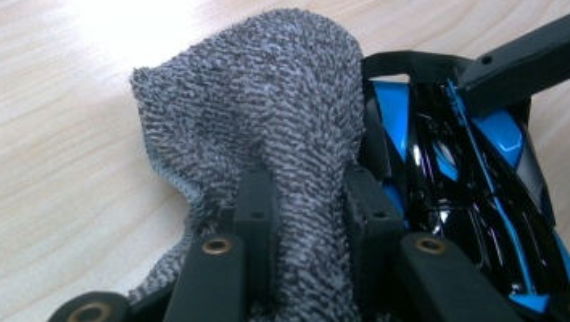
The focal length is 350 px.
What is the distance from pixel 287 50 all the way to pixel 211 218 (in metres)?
0.048

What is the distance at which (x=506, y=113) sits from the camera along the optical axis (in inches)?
5.08

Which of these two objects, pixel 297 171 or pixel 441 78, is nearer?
pixel 297 171

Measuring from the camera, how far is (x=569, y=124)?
0.574 ft

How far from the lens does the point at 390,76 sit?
130mm

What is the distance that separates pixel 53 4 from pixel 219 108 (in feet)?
0.448

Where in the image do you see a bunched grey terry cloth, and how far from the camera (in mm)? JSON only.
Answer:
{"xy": [268, 97], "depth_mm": 86}

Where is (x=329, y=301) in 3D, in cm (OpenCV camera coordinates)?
(0.9, 2.9, 7.1)

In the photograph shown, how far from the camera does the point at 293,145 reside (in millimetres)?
83

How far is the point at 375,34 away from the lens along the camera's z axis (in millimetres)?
190

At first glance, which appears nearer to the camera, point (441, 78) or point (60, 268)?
point (60, 268)

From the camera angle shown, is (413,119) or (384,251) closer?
(384,251)

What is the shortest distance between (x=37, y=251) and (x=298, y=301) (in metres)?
0.090

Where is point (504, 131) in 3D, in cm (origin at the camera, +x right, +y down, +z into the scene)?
(7.7, -1.0, 12.6)

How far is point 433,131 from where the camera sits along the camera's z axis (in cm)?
11.9

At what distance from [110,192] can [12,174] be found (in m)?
0.035

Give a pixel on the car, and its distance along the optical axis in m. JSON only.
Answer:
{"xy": [483, 187], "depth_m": 0.109}

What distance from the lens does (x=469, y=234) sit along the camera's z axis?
10.0 cm

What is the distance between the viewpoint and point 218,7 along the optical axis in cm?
18.2
